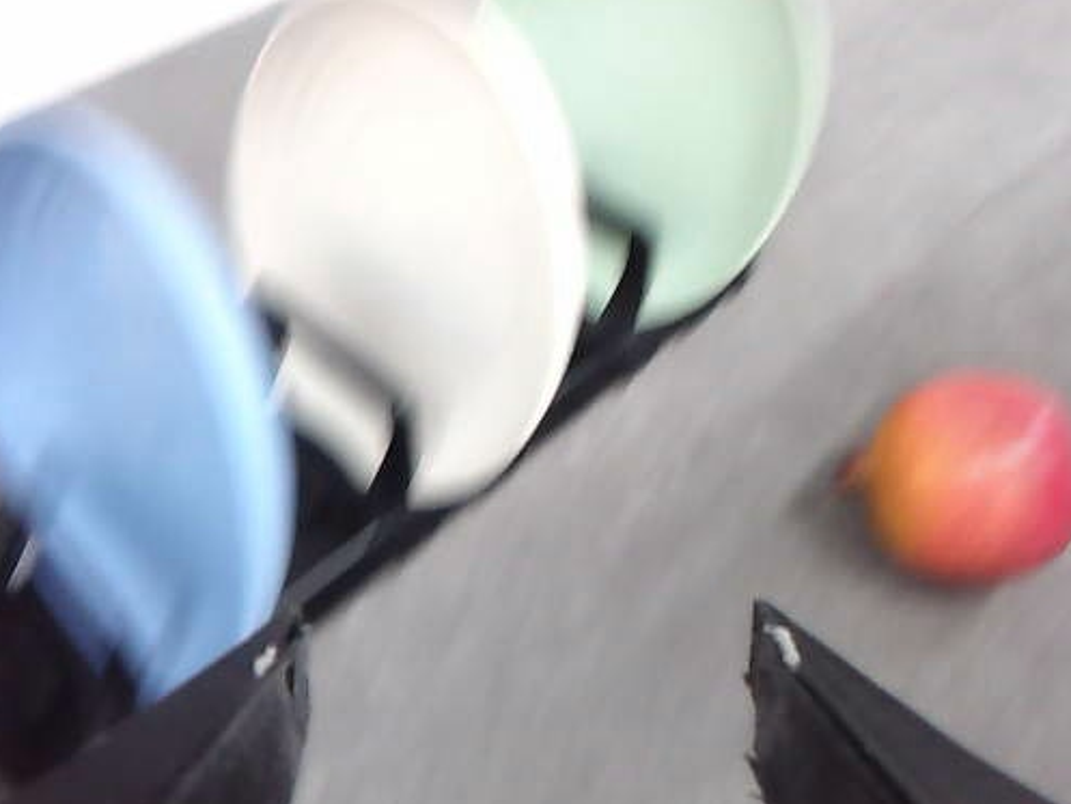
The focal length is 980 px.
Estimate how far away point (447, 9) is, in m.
0.355
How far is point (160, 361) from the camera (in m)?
0.355
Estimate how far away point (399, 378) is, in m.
0.434
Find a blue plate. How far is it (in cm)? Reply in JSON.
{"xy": [136, 445], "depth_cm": 39.8}
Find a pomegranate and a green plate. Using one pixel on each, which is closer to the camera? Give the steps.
Pomegranate: at (968, 477), depth ≈ 36.8 cm
Green plate: at (666, 3), depth ≈ 47.4 cm
Comparison: 36.8 < 47.4
Closer to the camera: pomegranate
